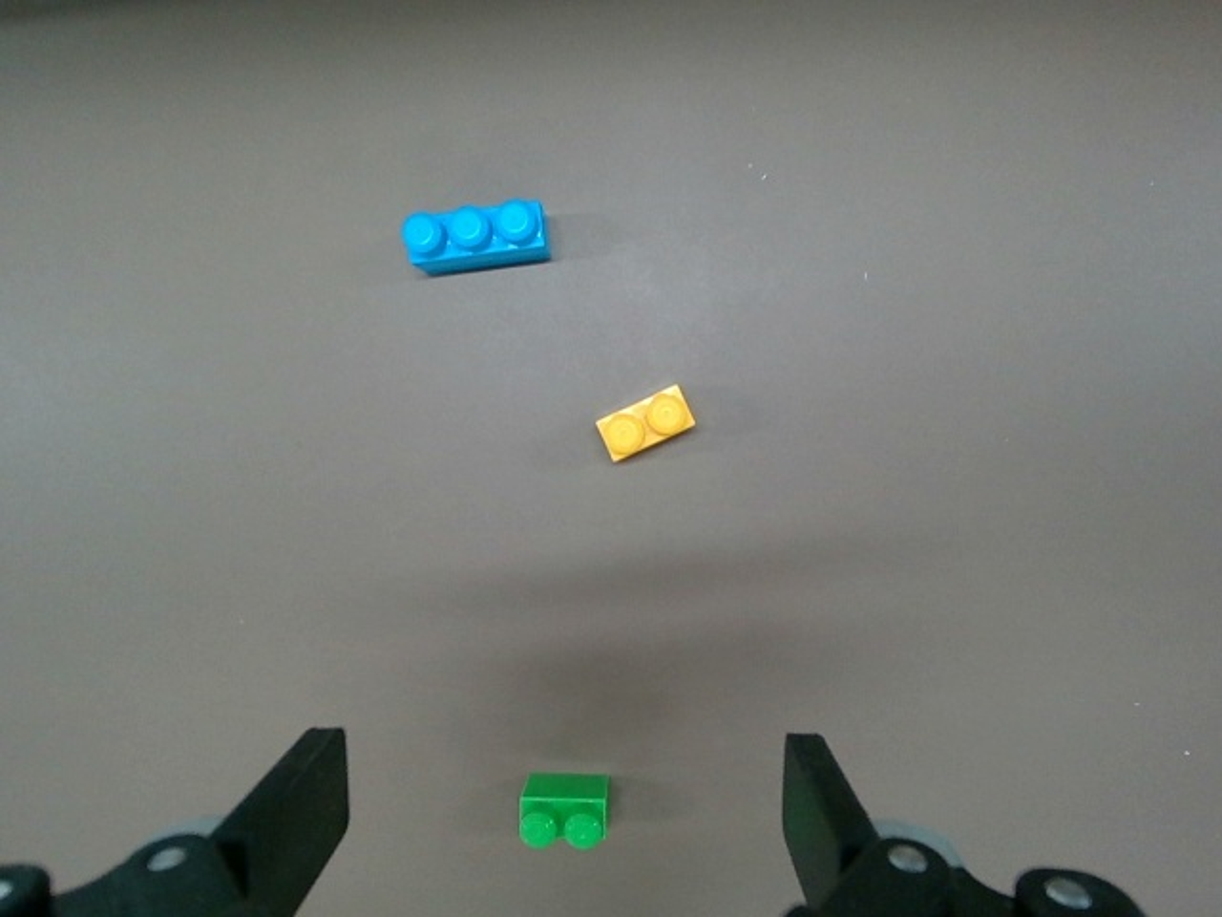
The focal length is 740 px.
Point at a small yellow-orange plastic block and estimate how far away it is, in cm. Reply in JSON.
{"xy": [642, 425], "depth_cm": 50.5}
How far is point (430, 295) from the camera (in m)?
0.54
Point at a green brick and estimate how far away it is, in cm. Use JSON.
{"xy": [562, 803], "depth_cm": 52.8}
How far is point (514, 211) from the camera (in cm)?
48.8
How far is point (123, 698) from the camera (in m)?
0.57
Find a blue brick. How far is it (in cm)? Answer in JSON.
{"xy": [468, 237], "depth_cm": 49.2}
